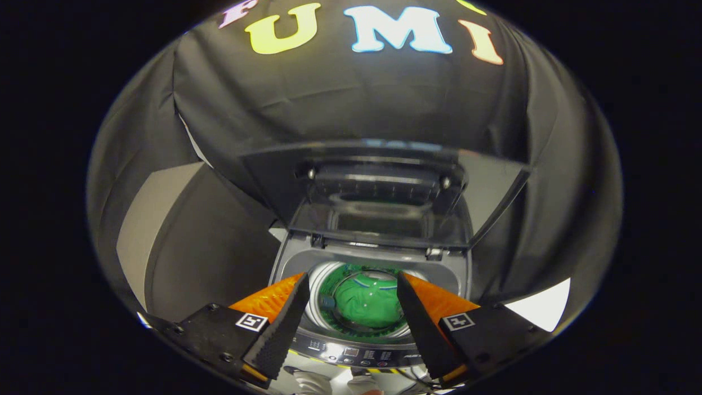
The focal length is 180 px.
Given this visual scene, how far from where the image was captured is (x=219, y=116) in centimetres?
64.4

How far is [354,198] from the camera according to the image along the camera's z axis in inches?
9.68

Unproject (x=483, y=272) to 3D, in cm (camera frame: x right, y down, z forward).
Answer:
(72.5, 46.2, 73.4)

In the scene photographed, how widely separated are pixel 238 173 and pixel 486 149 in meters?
1.325

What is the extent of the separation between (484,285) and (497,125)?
934mm

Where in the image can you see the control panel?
(352,350)

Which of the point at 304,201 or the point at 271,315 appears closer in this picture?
the point at 271,315

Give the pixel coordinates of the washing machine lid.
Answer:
(383, 191)

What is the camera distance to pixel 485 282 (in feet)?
2.258

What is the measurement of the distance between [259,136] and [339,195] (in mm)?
744

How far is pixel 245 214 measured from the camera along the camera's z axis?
0.356 metres

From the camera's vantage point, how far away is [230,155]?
814 mm

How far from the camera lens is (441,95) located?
53.2 centimetres

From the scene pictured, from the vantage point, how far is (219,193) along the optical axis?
0.280 metres

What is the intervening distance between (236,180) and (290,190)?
906 mm

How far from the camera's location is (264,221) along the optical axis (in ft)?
4.014

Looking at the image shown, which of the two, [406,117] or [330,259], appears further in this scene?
[406,117]

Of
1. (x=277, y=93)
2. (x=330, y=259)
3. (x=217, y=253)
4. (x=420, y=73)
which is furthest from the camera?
(x=277, y=93)

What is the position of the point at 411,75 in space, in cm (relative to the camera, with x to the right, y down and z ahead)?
(21.0, -50.7, 49.3)
